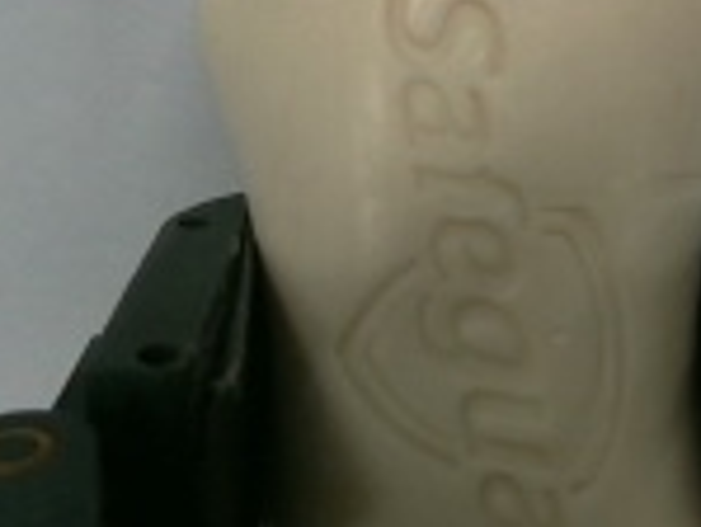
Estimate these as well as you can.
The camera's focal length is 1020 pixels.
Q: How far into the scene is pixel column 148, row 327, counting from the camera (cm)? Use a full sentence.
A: Pixel column 148, row 327 is at a depth of 7.8 cm.
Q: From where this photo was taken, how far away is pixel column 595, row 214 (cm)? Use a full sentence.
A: Along the camera's viewing axis, pixel column 595, row 214 is 7.9 cm out.
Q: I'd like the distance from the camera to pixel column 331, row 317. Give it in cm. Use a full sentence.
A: Measured from the camera, pixel column 331, row 317 is 8.3 cm away.
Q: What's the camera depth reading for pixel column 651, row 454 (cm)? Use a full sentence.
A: The z-distance from the camera to pixel column 651, row 454 is 8.4 cm.
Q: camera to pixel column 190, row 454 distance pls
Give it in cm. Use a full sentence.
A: Pixel column 190, row 454 has a depth from the camera of 7.2 cm.
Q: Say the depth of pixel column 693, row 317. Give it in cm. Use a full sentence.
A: Pixel column 693, row 317 is at a depth of 8.8 cm.
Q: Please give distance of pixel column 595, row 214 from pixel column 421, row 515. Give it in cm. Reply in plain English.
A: Straight-line distance, pixel column 595, row 214 to pixel column 421, row 515: 2.8 cm.
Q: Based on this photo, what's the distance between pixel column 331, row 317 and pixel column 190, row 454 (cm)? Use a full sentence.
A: The segment joining pixel column 331, row 317 and pixel column 190, row 454 has a length of 1.7 cm.
